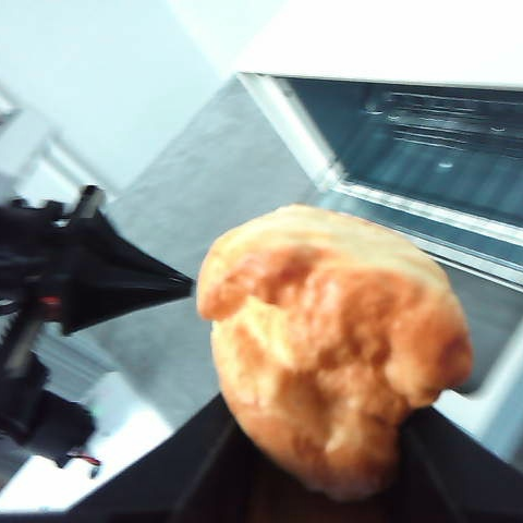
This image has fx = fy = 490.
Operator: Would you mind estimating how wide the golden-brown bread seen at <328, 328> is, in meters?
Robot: 0.047 m
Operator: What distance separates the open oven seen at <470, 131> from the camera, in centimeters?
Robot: 47.9 cm
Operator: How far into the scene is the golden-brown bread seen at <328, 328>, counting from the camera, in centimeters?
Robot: 8.0 cm
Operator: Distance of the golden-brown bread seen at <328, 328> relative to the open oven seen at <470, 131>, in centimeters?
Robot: 44.7 cm
